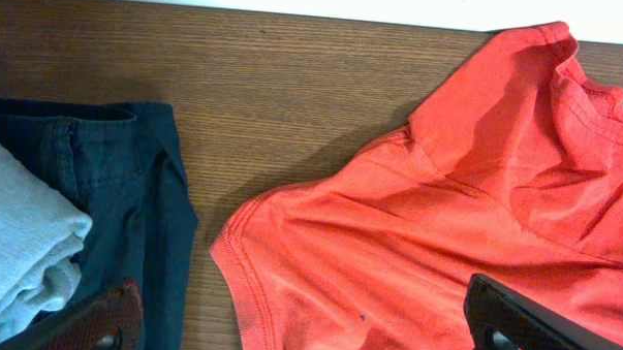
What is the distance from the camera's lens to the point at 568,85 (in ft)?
0.809

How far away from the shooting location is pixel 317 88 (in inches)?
9.85

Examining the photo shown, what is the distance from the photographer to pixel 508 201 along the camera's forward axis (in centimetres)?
24.5

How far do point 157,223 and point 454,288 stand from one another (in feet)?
0.681

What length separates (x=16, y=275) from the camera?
0.148 m

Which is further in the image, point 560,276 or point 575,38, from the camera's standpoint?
point 575,38

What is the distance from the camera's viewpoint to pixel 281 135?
0.802 feet

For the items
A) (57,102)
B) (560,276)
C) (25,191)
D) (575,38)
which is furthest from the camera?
(575,38)

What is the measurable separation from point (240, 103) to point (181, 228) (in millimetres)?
97

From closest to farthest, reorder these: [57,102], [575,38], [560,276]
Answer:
1. [57,102]
2. [560,276]
3. [575,38]

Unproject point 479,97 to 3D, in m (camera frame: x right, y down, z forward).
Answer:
(0.128, -0.059, 0.256)

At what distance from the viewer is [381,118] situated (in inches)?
9.93

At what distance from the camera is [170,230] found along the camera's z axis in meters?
0.218

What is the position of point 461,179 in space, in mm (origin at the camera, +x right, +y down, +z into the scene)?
(109, 3, 246)

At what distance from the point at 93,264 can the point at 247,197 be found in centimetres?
10.0

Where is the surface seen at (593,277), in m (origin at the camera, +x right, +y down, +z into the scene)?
(0.205, 0.074, 0.245)

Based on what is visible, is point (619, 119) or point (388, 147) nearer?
point (388, 147)

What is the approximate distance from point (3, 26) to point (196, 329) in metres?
0.256

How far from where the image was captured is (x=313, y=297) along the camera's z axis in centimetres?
22.9

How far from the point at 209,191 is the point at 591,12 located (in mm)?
301

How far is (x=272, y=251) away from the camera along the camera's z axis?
230 millimetres

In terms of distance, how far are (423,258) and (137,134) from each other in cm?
20.7

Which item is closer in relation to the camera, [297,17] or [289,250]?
[289,250]
